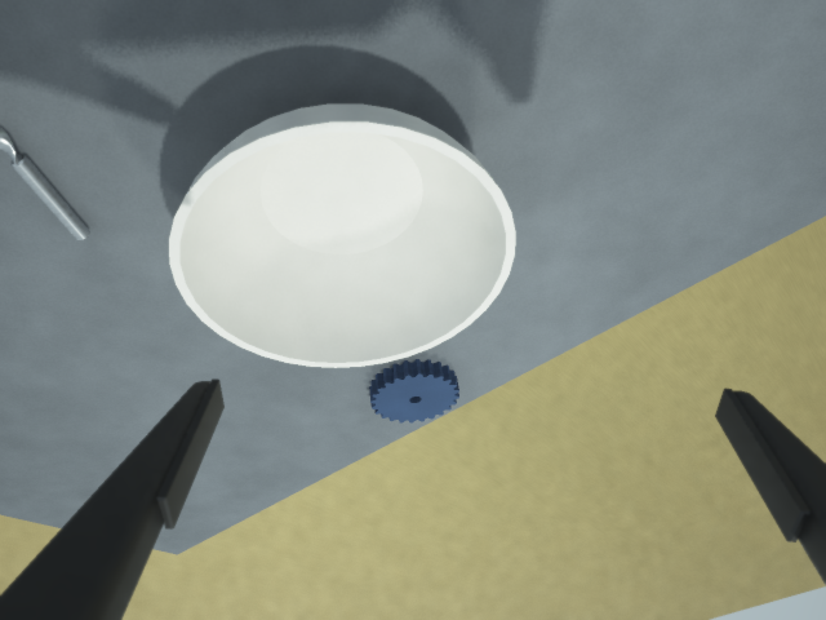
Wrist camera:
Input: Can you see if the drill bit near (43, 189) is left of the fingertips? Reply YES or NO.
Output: YES
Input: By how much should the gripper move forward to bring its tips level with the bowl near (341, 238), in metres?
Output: 0.114 metres
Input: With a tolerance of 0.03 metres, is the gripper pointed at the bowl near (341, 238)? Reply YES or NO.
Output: NO
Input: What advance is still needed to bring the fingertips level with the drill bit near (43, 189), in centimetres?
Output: 9.0 centimetres
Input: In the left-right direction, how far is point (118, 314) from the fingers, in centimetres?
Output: 13.3 centimetres to the left
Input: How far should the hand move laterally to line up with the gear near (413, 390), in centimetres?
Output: 1.4 centimetres to the left
